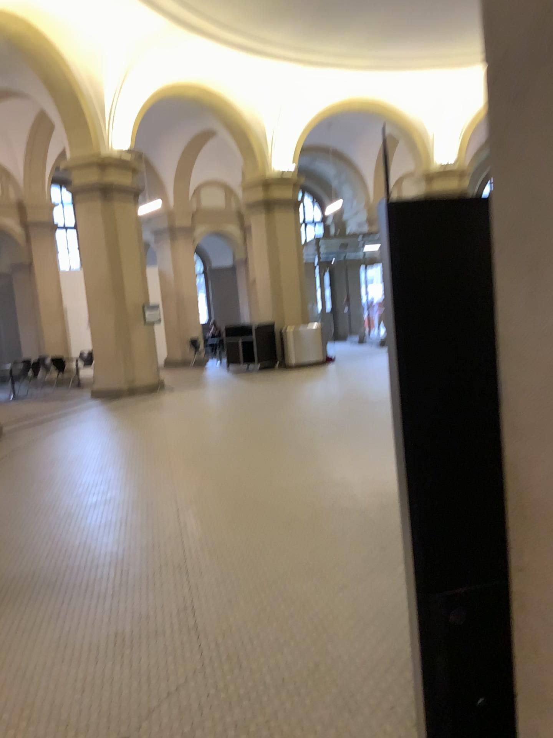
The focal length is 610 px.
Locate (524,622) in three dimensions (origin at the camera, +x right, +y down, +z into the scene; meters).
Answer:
(0.45, 0.47, 1.12)

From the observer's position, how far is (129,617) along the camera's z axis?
3.17 meters

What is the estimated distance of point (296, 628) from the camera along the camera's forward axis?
2.91 meters

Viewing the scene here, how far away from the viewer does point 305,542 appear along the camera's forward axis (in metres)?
3.98

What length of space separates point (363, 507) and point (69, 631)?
2.28 meters

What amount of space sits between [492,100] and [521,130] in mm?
138

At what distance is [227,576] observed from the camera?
355 cm

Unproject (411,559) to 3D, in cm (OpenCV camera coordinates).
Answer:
(39, 56, 180)

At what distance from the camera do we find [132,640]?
2.94 metres

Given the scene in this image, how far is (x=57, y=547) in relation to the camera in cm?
421

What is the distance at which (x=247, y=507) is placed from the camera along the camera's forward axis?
4.75m

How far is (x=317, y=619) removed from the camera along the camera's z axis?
2.98 meters

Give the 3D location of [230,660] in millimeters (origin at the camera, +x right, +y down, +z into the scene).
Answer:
(-208, 1292, 2703)

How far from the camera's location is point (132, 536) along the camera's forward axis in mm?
4324
